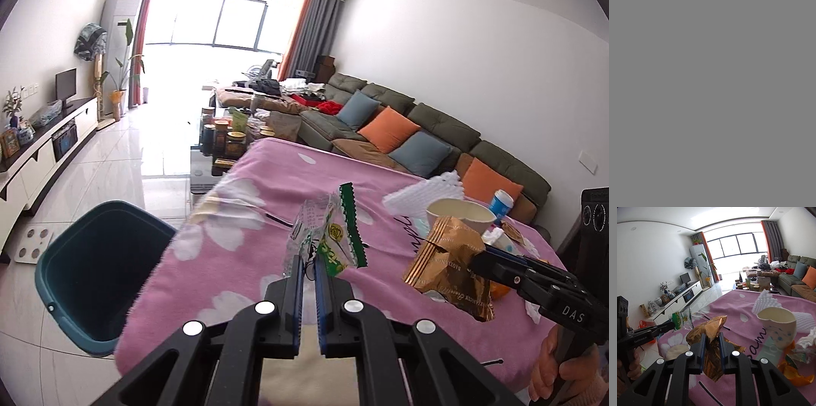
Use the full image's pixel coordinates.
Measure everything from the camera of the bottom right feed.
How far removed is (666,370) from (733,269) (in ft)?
16.465

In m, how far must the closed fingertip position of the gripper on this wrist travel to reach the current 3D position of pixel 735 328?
0.131

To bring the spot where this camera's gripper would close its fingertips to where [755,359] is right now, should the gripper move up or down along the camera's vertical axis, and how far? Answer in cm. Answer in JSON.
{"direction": "down", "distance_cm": 5.6}

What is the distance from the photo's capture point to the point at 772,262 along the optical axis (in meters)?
2.358

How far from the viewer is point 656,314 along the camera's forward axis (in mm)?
1481

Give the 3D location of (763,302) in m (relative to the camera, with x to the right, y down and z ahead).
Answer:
(0.095, -0.009, 0.176)

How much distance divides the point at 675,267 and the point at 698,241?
154.8 centimetres

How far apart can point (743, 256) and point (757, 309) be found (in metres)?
5.003

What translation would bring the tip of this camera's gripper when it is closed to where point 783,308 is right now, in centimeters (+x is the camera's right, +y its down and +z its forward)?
(11.9, -4.3, 0.2)

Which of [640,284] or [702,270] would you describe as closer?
[640,284]

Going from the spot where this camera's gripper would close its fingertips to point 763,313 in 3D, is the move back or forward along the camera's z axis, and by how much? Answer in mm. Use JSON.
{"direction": "forward", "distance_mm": 51}

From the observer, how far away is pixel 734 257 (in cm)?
440.0

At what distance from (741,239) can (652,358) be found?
5.551 meters

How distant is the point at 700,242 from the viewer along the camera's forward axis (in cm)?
300.5

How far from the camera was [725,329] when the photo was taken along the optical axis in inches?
9.71

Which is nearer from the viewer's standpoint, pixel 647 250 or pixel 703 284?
pixel 647 250

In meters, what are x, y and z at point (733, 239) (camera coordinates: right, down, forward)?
(0.929, -3.494, 3.897)

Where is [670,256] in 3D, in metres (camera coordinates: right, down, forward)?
(-1.291, -1.449, 2.179)

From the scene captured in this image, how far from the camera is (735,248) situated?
4.176 meters

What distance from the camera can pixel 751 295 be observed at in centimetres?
39.4

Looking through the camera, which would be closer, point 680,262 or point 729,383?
point 729,383

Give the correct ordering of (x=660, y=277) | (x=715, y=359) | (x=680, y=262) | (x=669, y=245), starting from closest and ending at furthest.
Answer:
(x=715, y=359) → (x=660, y=277) → (x=669, y=245) → (x=680, y=262)

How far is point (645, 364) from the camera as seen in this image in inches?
35.26

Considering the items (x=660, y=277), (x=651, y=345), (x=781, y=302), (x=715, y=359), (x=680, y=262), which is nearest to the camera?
(x=715, y=359)

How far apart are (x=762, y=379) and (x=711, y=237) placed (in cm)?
499.5

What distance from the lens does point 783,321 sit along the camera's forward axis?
126 mm

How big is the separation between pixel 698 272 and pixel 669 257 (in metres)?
1.169
